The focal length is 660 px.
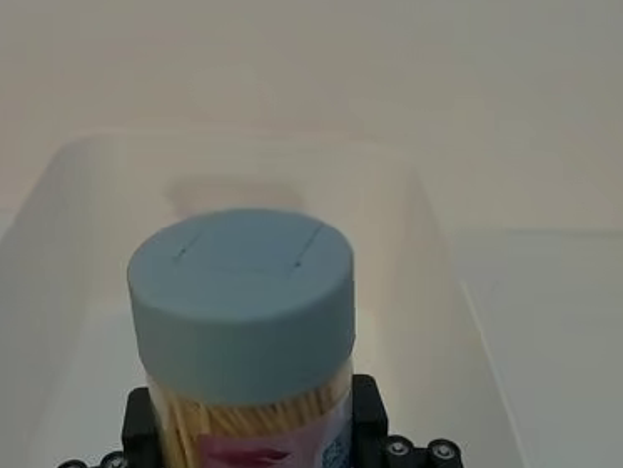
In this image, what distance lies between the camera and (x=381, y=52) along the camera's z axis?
43.8 centimetres

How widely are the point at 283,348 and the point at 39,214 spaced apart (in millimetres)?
238

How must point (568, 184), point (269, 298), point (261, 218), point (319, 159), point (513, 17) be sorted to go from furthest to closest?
1. point (568, 184)
2. point (513, 17)
3. point (319, 159)
4. point (261, 218)
5. point (269, 298)

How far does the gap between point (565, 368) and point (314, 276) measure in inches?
12.81

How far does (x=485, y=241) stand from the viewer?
0.510m

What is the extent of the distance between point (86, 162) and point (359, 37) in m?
0.195

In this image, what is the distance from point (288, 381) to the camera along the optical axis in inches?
4.87

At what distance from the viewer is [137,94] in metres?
0.447

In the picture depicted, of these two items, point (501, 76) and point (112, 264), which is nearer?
point (112, 264)

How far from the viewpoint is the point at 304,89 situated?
0.452 meters

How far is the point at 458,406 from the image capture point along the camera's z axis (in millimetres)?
272

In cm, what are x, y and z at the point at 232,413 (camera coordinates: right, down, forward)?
(-1.5, 3.4, 12.5)

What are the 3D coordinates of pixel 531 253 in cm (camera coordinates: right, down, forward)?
(15.9, 1.3, 50.0)

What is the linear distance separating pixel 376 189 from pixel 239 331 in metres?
0.279

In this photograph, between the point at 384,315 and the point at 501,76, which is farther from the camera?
the point at 501,76

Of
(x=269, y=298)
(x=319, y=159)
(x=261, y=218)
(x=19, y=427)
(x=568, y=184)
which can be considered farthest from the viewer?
(x=568, y=184)

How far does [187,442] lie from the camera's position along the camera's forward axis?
0.133m

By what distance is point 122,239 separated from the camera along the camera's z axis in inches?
15.80

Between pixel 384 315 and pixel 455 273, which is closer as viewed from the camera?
pixel 455 273

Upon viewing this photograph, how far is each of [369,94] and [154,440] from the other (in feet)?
1.150

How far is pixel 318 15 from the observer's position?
1.380 ft

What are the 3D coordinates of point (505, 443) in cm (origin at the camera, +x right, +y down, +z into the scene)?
(6.3, 6.9, 22.9)

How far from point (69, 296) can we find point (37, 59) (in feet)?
0.572
